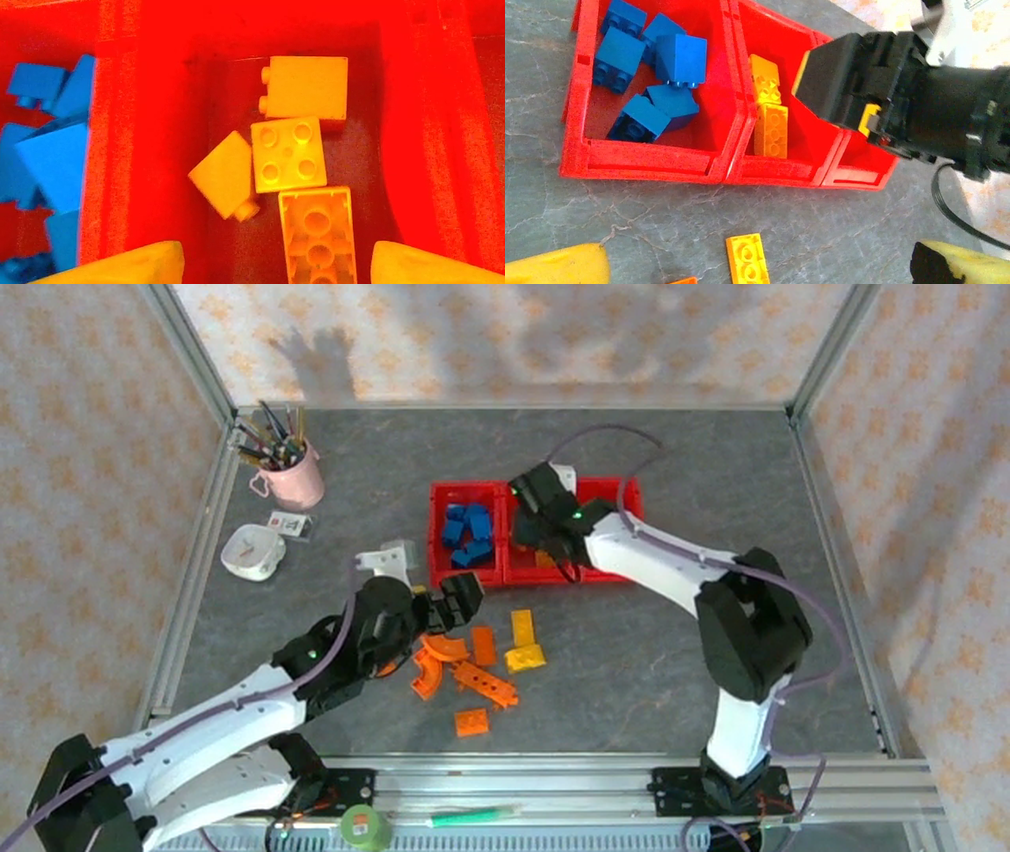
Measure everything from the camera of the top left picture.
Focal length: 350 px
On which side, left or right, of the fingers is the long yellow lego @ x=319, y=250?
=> That's right.
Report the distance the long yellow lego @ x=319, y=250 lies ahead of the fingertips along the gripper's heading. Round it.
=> Something like 0.05 m.
